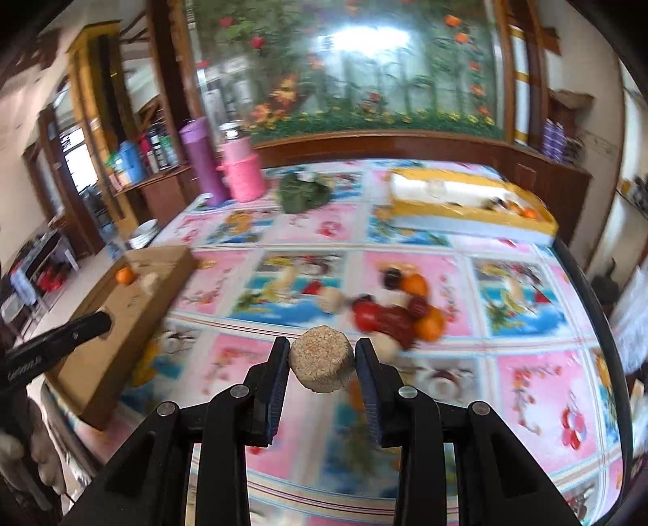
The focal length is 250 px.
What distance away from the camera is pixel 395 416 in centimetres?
6.8

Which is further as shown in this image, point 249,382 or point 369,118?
point 369,118

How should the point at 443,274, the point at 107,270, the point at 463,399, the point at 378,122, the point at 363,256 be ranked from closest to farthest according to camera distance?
the point at 463,399
the point at 443,274
the point at 363,256
the point at 107,270
the point at 378,122

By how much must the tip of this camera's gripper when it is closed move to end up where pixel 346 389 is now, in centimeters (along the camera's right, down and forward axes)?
(2.1, 5.7, 6.6)

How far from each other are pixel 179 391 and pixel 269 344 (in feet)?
0.365

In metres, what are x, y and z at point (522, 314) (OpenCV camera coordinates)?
(0.228, 0.040, 0.211)

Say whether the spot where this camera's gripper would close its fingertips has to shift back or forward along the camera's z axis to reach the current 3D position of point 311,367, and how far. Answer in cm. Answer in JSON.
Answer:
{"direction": "back", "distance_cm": 2.3}

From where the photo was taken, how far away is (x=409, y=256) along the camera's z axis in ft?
1.017

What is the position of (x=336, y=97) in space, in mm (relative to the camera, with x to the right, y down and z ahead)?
(87, -985, 1081)

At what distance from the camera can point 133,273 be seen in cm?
36.1

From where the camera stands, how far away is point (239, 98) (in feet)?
3.726

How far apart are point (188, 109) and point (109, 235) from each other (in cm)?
295.7

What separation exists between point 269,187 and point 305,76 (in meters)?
0.964

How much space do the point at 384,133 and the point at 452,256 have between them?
1.059 m

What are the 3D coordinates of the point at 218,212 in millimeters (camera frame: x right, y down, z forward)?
(-235, -155, 525)

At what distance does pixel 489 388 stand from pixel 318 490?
164 mm

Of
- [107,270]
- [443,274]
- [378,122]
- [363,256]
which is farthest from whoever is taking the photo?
[378,122]

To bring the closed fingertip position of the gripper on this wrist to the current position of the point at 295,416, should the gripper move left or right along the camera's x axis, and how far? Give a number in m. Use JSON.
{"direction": "left", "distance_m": 0.022}

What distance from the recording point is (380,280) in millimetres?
287

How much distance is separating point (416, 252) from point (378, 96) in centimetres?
119.2

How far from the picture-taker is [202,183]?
1.709 ft

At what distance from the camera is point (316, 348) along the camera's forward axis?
0.367ft

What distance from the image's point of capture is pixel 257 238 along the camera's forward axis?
1.314 ft

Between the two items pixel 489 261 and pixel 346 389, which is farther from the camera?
pixel 489 261

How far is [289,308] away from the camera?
0.276 m

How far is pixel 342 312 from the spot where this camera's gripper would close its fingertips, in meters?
0.133
